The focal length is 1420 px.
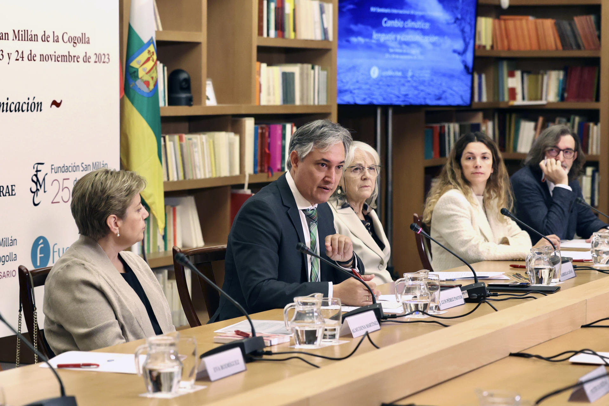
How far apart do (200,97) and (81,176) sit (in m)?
1.73

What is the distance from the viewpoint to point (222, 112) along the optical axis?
26.3 ft

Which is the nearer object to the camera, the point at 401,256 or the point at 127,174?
the point at 127,174

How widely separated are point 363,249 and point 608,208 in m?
5.73

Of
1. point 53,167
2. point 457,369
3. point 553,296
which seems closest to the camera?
point 457,369

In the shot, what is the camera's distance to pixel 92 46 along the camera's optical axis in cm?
631

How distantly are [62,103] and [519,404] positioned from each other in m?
4.16

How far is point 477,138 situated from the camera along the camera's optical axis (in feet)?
24.0

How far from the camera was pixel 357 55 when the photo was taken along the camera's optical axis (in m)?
9.62

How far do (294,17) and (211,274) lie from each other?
3.92 metres

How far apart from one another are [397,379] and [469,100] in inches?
348

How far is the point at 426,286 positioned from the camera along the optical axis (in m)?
3.95

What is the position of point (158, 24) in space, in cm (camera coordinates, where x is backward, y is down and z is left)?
(-754, -95, 77)

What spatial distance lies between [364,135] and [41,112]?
5.65m

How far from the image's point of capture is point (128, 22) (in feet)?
22.5

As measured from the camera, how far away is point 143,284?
461 centimetres

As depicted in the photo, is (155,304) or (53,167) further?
(53,167)

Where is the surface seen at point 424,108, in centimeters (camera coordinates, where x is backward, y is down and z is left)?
(-1125, -75, -95)

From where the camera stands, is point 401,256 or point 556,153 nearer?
point 556,153

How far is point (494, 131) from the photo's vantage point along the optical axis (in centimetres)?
1257

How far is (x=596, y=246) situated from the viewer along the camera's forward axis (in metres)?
5.96

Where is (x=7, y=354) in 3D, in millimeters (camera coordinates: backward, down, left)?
(-6761, 722, 1416)

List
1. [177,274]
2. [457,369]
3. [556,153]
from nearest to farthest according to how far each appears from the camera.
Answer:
[457,369] → [177,274] → [556,153]
